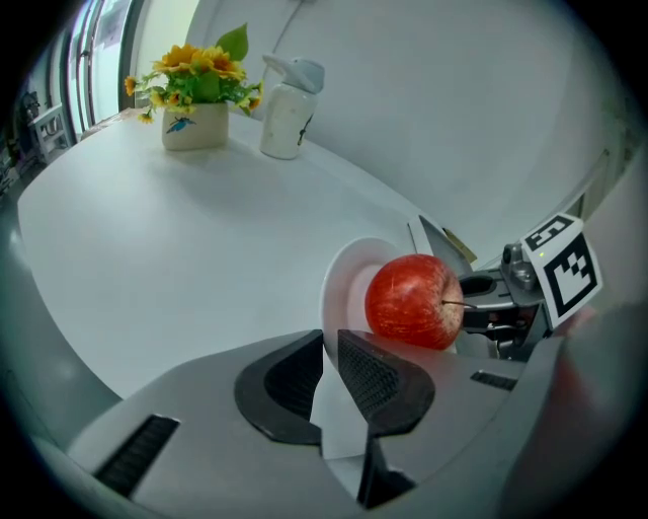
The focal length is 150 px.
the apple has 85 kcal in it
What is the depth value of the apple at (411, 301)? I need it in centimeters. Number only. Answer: 11.7
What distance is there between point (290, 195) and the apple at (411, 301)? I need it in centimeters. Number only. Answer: 20.2
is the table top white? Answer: yes, it's white
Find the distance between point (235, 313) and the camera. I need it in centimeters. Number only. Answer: 10.3
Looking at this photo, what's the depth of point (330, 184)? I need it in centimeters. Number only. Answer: 28.2
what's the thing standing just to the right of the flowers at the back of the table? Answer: a white jug with a grey top
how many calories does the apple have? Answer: the apple has 85 kcal.
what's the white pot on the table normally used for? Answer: holding flowers or plants
